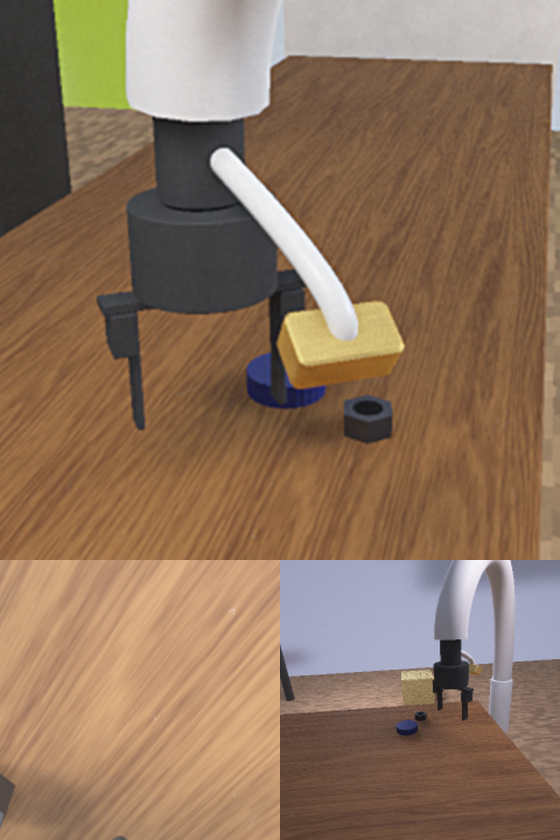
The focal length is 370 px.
Question: Give me the direct distance from point x=71, y=813 to point x=44, y=778. Measure in cm. Just the number.
Answer: 2.5

Question: Which one is closer to the lens, point x=261, y=627 or point x=71, y=813, in this image?
Answer: point x=261, y=627

Question: Tell me the distance between point x=261, y=627 and point x=114, y=661. Measure in cm. Just the number.
Answer: 5.5

Question: Estimate the camera's range to point x=144, y=712. Measure in cm. Just the number.
Answer: 15.1

Question: Find the distance between point x=172, y=685 and the camera. Measure in cm. Just the number.
Answer: 14.4

Question: Work out how far point x=145, y=693 is from the camera's viewpoint. Measure in cm. Just the number.
Answer: 14.6

Question: Between point x=44, y=778 and point x=114, y=661, which is at greater depth?
Answer: point x=44, y=778

